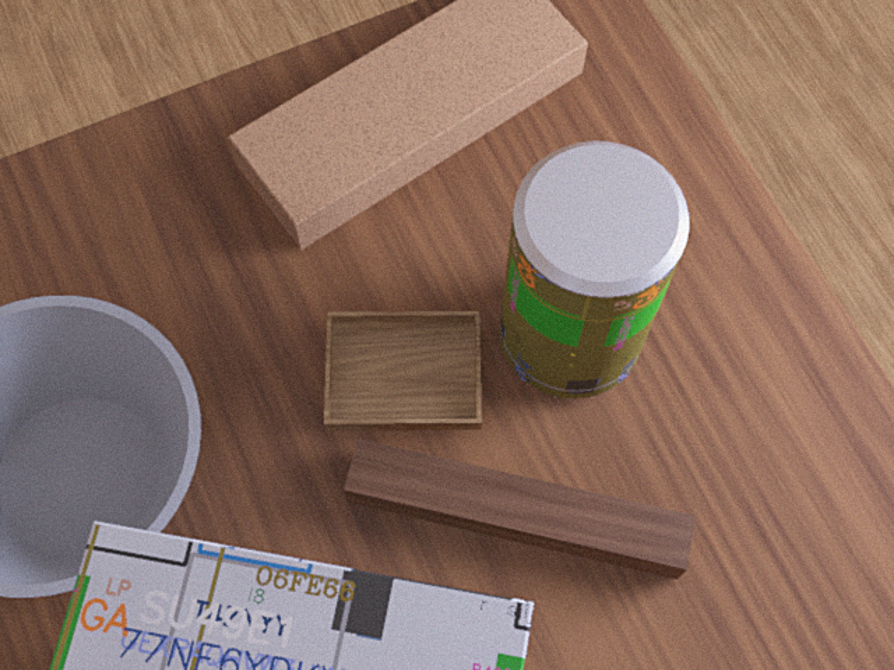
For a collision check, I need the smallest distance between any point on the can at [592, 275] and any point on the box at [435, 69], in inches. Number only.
3.0
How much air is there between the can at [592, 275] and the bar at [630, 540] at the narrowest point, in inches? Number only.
1.8
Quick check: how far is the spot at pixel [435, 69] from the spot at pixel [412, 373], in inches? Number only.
6.0
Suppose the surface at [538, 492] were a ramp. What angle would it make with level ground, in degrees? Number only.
0
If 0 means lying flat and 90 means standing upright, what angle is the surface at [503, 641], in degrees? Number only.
0
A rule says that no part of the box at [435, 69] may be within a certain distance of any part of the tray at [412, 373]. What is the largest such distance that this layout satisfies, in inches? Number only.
1.5
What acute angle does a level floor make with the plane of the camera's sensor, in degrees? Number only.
22
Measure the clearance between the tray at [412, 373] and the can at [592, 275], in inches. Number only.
0.4
